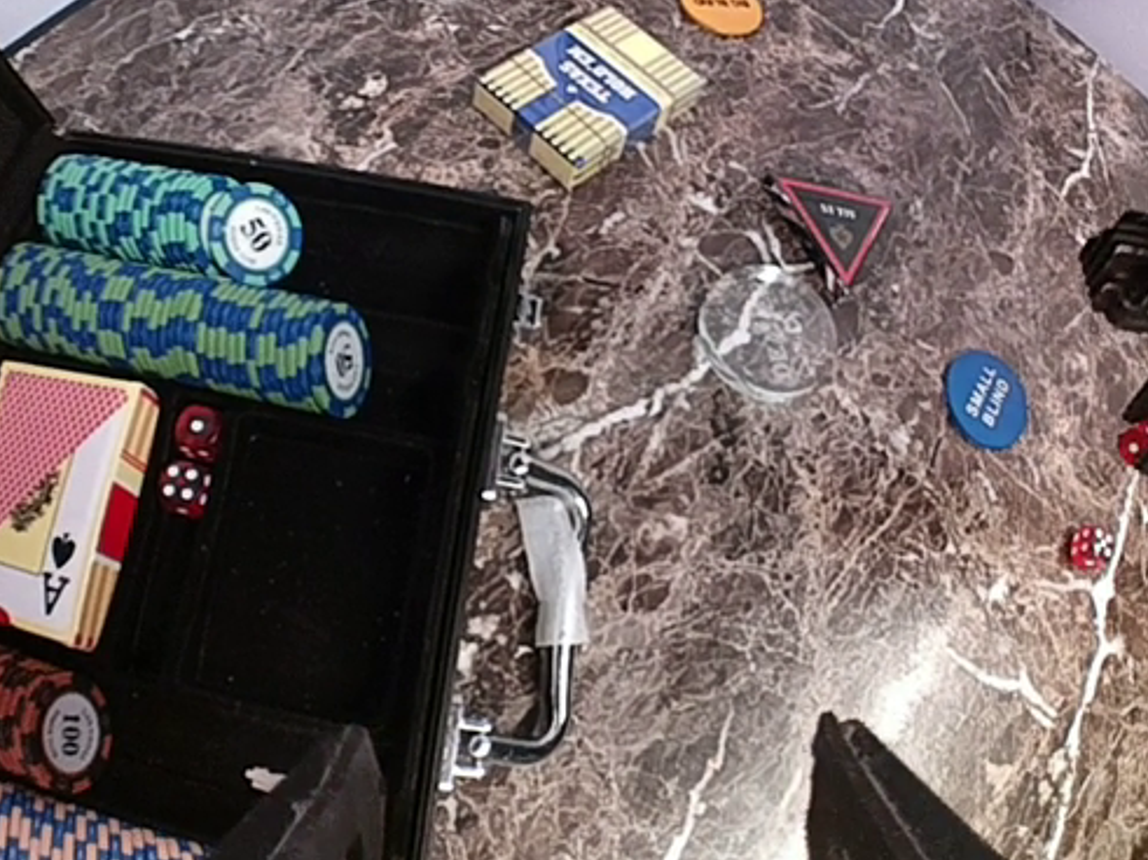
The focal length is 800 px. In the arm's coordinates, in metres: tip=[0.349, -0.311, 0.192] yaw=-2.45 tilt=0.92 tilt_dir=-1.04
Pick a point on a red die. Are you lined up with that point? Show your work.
Red die: at (183, 482)
Where the gripper would land if lowered straight down: (496, 749)
Offset right in the picture ≈ -0.108 m
Offset up in the picture ≈ 0.081 m
Picture right, in the arm's axes = (cos(yaw), sin(yaw)) = (cos(-2.45), sin(-2.45)) = (-0.770, -0.638)
Picture up, in the arm's axes = (-sin(yaw), cos(yaw)) = (0.638, -0.770)
Move = offset right * picture right + offset up * picture up = -0.108 * (-0.770, -0.638) + 0.081 * (0.638, -0.770) = (0.135, 0.007) m
Goal = tip + move = (0.349, -0.311) + (0.135, 0.007) = (0.484, -0.304) m
Length of the move = sqrt(0.135^2 + 0.007^2) = 0.135 m
Lined up (within 0.02 m)? 0.135 >= 0.02, so no
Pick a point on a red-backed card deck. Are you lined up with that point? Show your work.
Red-backed card deck: at (43, 522)
Where the gripper would land if lowered straight down: (496, 749)
Offset right in the picture ≈ -0.155 m
Offset up in the picture ≈ 0.058 m
Picture right, in the arm's axes = (cos(yaw), sin(yaw)) = (cos(-2.45), sin(-2.45)) = (-0.770, -0.638)
Picture up, in the arm's axes = (-sin(yaw), cos(yaw)) = (0.638, -0.770)
Move = offset right * picture right + offset up * picture up = -0.155 * (-0.770, -0.638) + 0.058 * (0.638, -0.770) = (0.156, 0.054) m
Goal = tip + move = (0.349, -0.311) + (0.156, 0.054) = (0.505, -0.257) m
Length of the move = sqrt(0.156^2 + 0.054^2) = 0.165 m
Lined up (within 0.02 m)? 0.165 >= 0.02, so no
